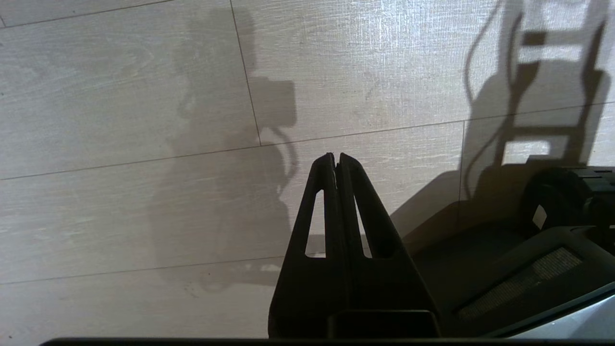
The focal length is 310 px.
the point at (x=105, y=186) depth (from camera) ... 47.9 centimetres
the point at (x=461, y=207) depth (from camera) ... 48.2 centimetres
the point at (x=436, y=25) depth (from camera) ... 37.8 centimetres
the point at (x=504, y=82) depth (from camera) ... 40.5 centimetres
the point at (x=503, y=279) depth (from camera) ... 29.7 centimetres
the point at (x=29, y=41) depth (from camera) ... 39.4 centimetres
